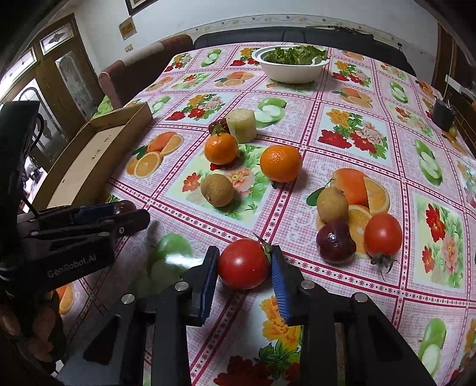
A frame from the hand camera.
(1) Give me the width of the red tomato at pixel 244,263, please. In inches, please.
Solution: 1.2
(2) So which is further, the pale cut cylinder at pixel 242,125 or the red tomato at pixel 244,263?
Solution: pale cut cylinder
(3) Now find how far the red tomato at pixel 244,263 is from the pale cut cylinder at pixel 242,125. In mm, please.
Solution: 144
